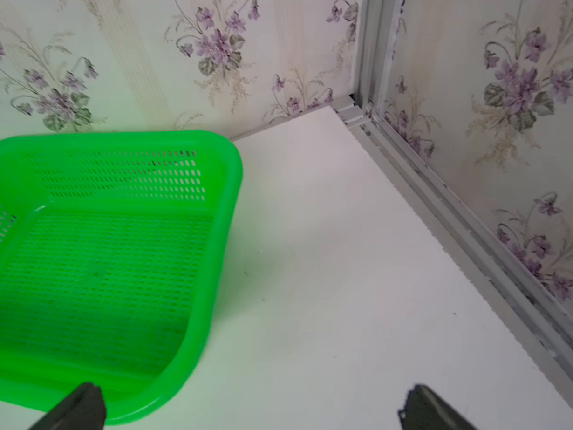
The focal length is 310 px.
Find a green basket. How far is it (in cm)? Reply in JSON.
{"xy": [45, 281], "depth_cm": 39.1}
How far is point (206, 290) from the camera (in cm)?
24.2
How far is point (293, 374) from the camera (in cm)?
28.7
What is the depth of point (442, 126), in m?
0.410
